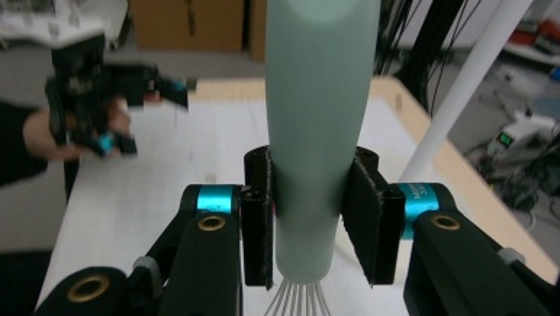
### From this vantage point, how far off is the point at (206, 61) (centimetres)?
It's 187.4 cm away.

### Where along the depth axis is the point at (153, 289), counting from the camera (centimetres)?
Approximately 6.5 cm.

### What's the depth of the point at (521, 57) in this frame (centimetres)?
It's about 252.2 cm away.

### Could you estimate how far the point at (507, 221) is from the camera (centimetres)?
Close to 44.9 cm.

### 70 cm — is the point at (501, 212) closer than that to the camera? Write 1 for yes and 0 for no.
1

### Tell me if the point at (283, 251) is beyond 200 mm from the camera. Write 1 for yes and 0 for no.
0

